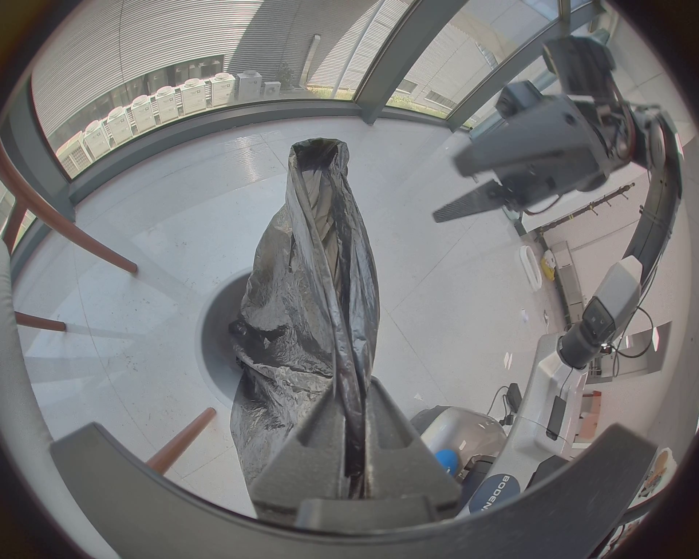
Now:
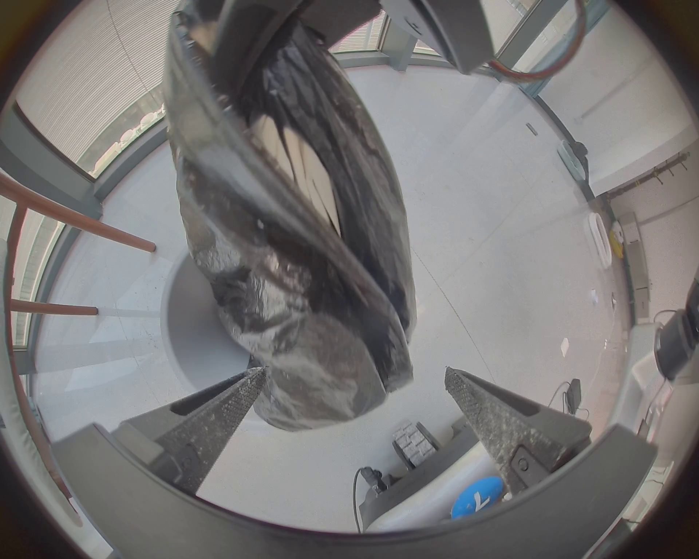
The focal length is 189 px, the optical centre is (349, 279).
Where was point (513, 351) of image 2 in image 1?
[452, 363]
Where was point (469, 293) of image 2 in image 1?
[413, 319]
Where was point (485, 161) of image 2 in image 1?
[430, 211]
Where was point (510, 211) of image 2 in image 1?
[448, 252]
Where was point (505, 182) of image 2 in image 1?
[445, 228]
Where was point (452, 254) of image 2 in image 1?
[400, 289]
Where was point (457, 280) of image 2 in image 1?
[403, 309]
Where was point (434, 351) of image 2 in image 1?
[387, 365]
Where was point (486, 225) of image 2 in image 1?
[427, 265]
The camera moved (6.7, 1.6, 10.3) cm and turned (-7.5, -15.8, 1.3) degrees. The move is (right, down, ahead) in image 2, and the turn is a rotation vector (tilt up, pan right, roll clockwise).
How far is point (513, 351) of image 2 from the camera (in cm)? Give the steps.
Same point in image 1: (452, 363)
Lens distortion: too large to triangulate
Depth by eye ≈ 47.7 cm
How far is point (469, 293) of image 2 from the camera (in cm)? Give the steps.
Same point in image 1: (413, 319)
Lens distortion: too large to triangulate
Depth by eye ≈ 47.7 cm
